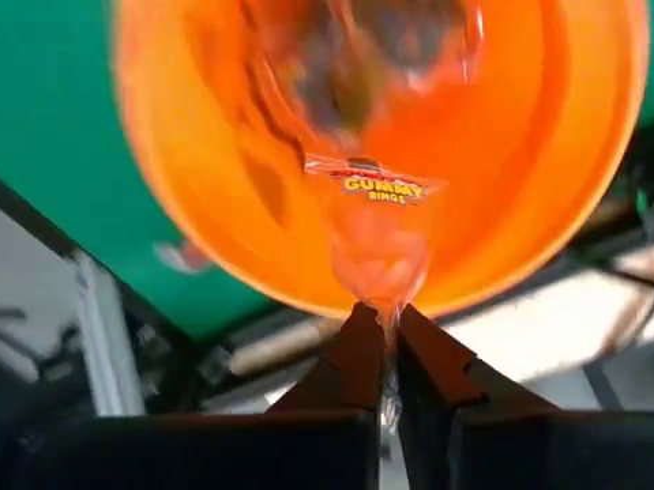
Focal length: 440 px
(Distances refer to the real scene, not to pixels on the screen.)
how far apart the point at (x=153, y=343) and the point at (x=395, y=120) 25.9 centimeters
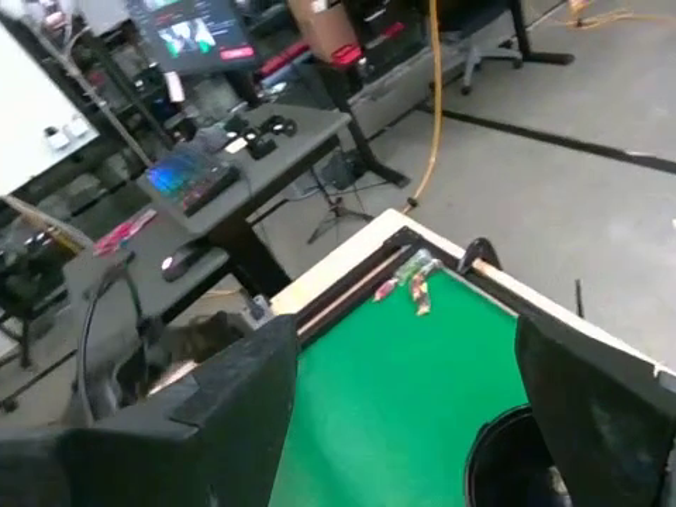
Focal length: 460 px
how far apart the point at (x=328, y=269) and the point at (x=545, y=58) 285.1 centimeters
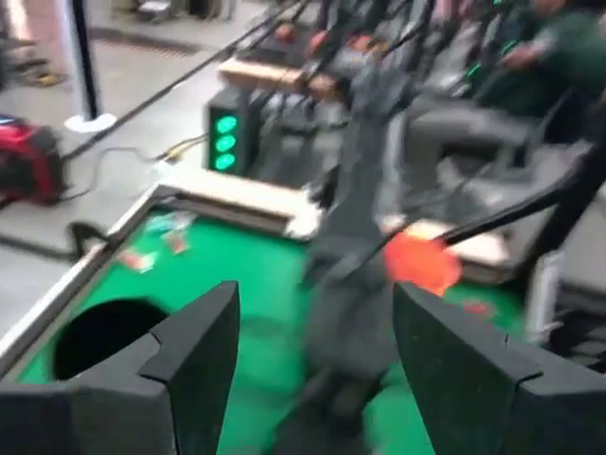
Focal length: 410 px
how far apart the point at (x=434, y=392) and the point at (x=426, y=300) 1.9 centimeters
